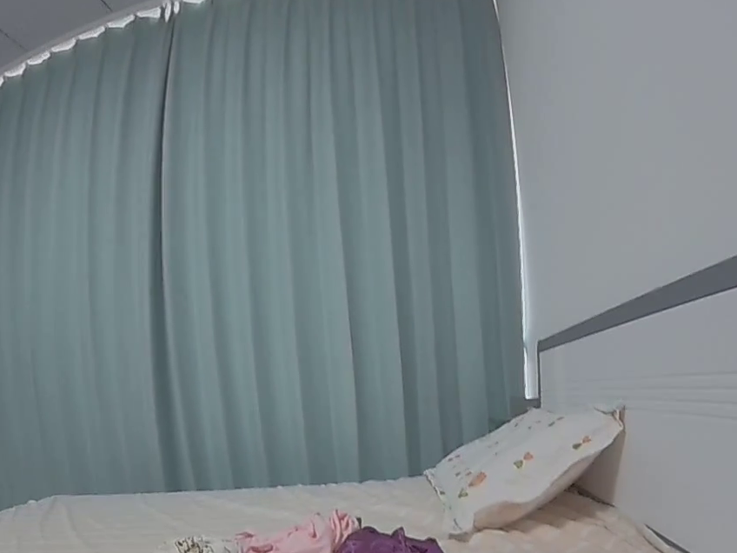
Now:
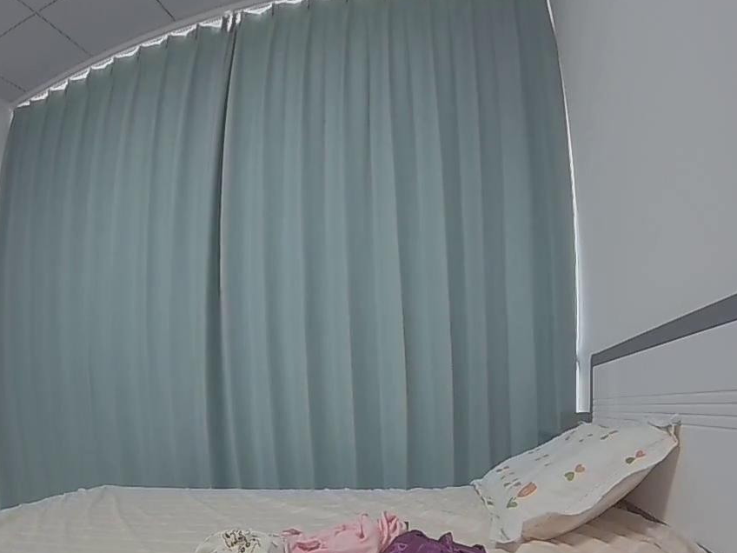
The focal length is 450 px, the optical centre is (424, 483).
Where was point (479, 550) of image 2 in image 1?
[431, 543]
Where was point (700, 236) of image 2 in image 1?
[641, 223]
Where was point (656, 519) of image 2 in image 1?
[605, 502]
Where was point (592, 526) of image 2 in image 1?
[542, 512]
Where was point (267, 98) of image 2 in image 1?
[206, 90]
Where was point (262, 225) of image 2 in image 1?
[204, 220]
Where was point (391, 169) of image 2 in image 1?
[334, 159]
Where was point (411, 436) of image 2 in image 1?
[361, 429]
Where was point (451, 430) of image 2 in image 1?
[402, 421]
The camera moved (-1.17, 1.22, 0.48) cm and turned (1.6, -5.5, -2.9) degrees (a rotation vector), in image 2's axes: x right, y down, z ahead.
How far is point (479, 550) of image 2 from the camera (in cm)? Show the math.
Same point in image 1: (431, 543)
Lens distortion: small
Corrected for the turn = (431, 543) rotated by (-1.6, 5.5, 2.9) degrees = (471, 558)
Shift in x = 471 - 479 = -8 px, too small to triangulate
Depth by eye ≈ 72.7 cm
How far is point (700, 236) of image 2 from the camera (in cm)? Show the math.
Same point in image 1: (641, 223)
Lens distortion: too large to triangulate
Depth by eye ≈ 68.9 cm
